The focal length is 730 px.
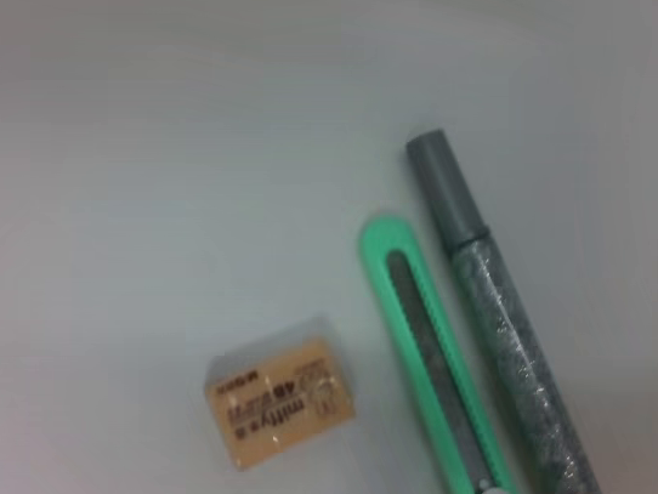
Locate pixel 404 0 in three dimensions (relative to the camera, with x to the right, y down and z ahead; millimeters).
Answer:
(23, -74, 221)

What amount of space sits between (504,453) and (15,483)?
12.1cm

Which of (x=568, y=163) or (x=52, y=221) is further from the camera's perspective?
(x=568, y=163)

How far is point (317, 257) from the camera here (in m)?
0.199

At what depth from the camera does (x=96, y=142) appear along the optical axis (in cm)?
19.4

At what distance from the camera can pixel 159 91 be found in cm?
20.1

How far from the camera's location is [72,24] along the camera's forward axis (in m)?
0.200

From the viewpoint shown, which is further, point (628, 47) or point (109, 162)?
point (628, 47)

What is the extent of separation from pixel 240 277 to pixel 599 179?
0.112 meters

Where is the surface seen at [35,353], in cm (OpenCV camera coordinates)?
(-7.0, 2.6, 18.0)

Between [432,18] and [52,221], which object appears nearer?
[52,221]

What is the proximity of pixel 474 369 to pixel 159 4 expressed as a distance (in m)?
0.132

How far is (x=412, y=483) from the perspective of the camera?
0.625 ft

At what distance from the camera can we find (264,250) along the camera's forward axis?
0.645 feet

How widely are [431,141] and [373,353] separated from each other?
0.060 meters

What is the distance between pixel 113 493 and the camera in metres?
0.176

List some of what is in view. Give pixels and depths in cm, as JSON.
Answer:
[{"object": "tan eraser", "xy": [279, 392], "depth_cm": 17.8}]

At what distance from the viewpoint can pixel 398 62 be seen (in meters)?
0.217
